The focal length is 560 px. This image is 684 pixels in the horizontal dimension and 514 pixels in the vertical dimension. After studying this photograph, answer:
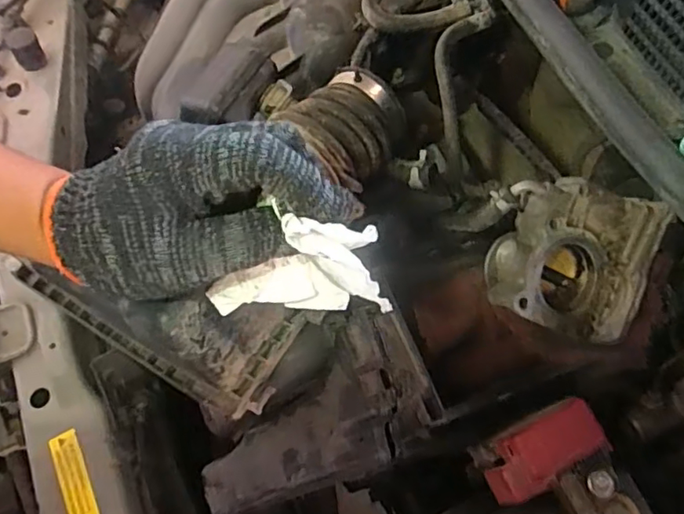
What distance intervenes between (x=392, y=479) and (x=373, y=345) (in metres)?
0.408

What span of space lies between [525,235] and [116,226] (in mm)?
275

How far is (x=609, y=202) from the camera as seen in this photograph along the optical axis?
410mm

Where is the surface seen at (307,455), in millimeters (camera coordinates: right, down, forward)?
(-23, 135, 380)

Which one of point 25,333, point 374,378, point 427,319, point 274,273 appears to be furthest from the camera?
point 25,333

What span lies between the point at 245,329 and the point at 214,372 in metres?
0.033

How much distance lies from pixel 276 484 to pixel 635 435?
1.017 ft

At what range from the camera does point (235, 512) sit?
41.5cm

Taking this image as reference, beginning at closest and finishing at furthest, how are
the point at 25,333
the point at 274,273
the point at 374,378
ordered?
the point at 274,273 < the point at 374,378 < the point at 25,333

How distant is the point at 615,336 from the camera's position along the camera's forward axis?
40.9 centimetres

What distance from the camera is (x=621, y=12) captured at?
35.8 centimetres

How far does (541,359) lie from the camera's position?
17.30 inches

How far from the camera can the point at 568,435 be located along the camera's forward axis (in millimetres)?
319

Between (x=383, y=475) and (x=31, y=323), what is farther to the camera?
(x=383, y=475)

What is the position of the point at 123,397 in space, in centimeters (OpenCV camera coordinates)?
(-17.8, 11.6, 47.3)

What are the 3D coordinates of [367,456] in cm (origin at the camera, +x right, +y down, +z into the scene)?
(1.8, 13.7, 38.0)

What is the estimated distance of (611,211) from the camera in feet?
1.351

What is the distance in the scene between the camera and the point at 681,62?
0.331 metres

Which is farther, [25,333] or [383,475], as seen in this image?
[383,475]

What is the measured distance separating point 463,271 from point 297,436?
0.189 m

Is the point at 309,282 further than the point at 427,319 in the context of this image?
No

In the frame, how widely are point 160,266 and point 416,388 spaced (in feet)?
0.614

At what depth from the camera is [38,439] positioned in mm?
446
